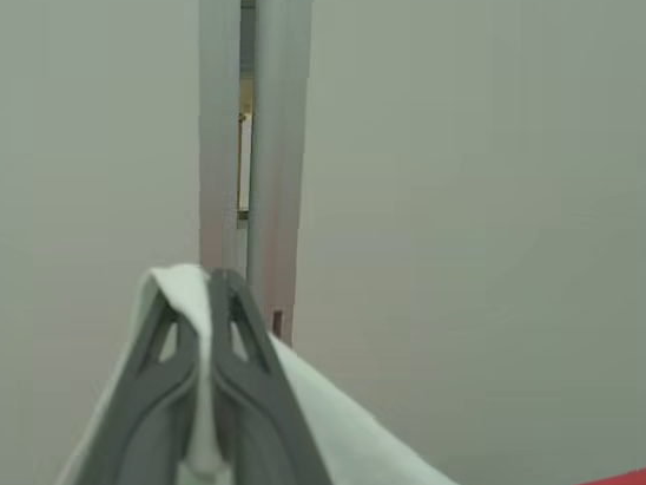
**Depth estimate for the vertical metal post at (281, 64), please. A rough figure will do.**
41 cm

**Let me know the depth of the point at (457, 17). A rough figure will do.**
47 cm

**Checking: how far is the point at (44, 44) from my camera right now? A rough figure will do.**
32 cm

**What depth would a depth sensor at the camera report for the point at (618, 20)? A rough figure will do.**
56 cm

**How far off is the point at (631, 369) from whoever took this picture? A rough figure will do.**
70 cm

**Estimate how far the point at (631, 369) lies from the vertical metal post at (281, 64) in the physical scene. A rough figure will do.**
53 cm

